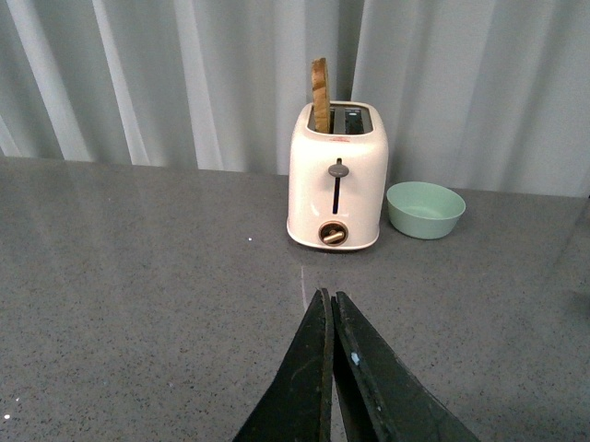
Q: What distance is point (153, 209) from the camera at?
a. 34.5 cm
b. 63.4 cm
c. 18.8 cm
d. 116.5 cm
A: b
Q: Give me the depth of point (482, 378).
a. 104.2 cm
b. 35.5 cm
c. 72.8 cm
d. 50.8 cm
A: b
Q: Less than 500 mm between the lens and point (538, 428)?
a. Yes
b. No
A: a
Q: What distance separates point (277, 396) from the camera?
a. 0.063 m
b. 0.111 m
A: a
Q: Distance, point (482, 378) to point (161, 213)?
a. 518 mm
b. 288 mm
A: a
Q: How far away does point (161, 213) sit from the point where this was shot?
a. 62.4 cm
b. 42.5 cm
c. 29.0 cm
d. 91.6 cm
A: a
